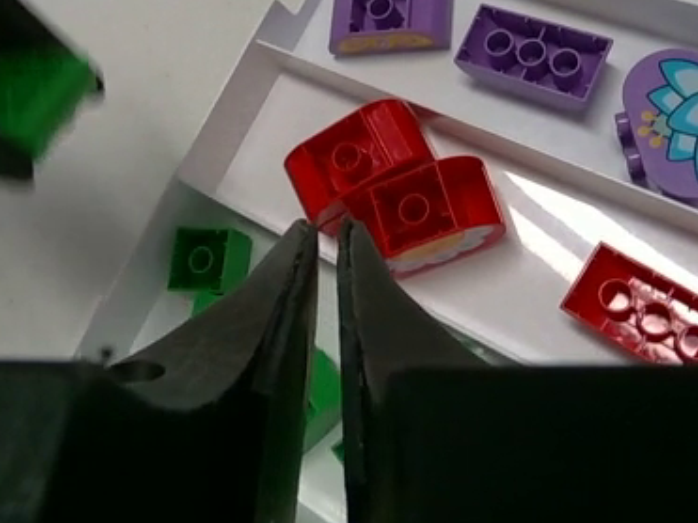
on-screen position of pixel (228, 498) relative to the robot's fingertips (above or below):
below
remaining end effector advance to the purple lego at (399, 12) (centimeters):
21.0
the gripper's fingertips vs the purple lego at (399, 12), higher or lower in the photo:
lower
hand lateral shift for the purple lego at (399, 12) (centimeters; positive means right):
2.5
